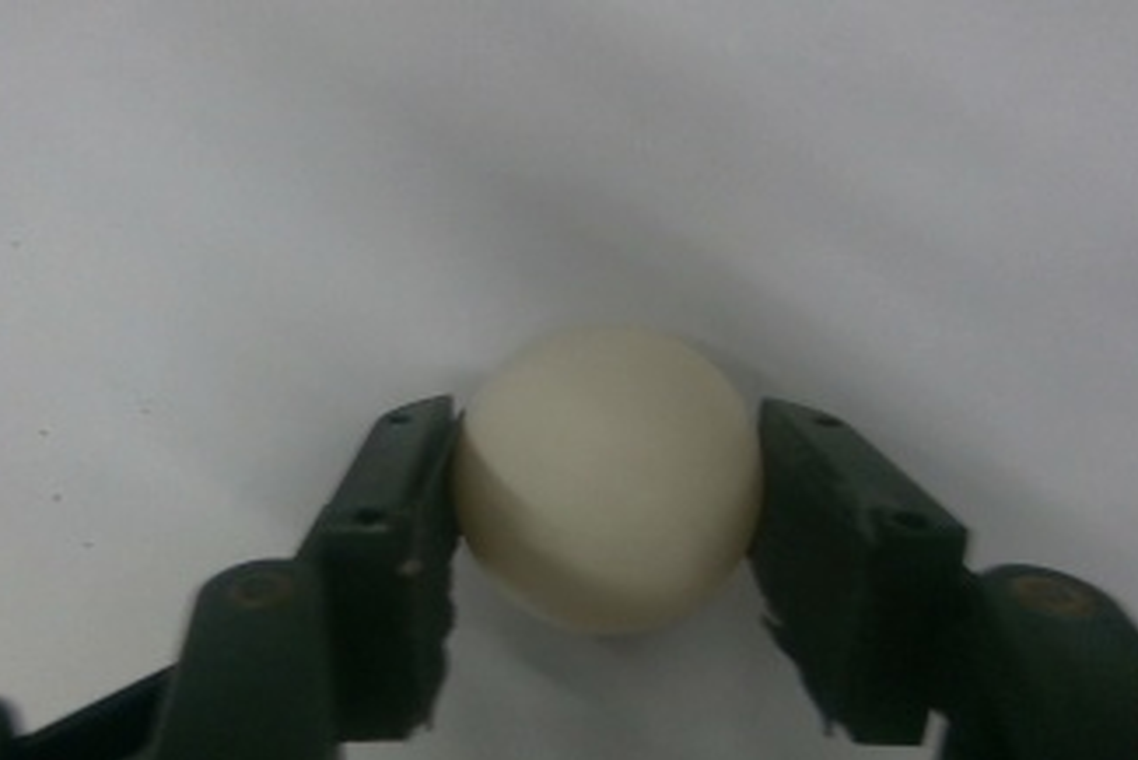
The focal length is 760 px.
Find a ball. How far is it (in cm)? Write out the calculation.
Position in the image: (607, 450)
Opposite edges: (453, 481), (758, 481)
Size in pixels = 758 - 453 = 305 px
Actual size ≈ 3.6 cm
Depth = focal length · actual size / size in pixels = 760 · 3.6 / 305 = 9.0 cm
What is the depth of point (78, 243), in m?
0.120
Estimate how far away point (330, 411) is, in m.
0.118
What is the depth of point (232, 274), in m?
0.120
